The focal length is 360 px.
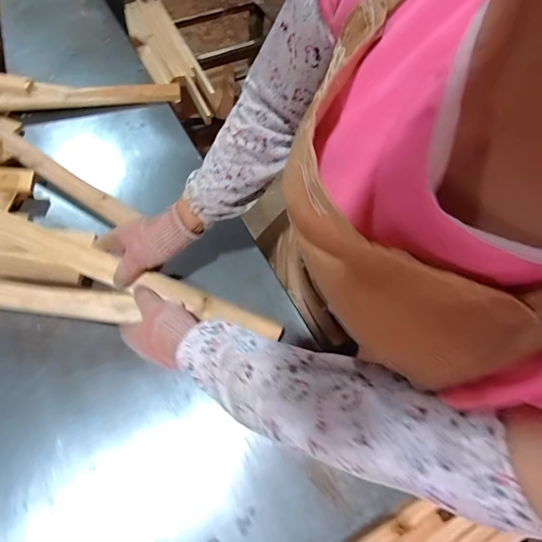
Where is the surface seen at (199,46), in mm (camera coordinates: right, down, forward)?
(-396, -1232, 1844)

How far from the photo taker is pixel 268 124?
39.4cm

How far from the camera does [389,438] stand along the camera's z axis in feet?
0.868

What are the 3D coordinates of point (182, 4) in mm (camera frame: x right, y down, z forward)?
(-522, -1572, 1949)

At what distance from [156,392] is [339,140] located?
44.9 cm

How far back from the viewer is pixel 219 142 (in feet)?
1.389

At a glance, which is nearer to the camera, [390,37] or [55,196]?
[390,37]

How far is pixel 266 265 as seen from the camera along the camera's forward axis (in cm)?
61.2

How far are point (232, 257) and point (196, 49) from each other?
174.2cm

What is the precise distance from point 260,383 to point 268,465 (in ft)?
0.663

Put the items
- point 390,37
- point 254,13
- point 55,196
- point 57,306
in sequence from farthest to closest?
point 254,13 → point 55,196 → point 57,306 → point 390,37

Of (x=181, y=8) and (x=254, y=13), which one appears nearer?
(x=254, y=13)

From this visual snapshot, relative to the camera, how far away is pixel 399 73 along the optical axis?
0.189 meters

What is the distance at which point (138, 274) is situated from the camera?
0.498m

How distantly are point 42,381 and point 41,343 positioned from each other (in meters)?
0.056

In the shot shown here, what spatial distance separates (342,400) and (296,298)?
11.50 inches

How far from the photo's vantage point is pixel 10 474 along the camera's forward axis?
1.473ft

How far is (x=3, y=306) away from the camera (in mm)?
471

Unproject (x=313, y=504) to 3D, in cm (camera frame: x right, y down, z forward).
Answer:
(4.5, 28.1, 48.8)

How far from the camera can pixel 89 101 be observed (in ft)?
2.285

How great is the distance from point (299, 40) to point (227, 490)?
510 millimetres

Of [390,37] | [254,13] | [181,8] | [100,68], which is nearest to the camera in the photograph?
[390,37]
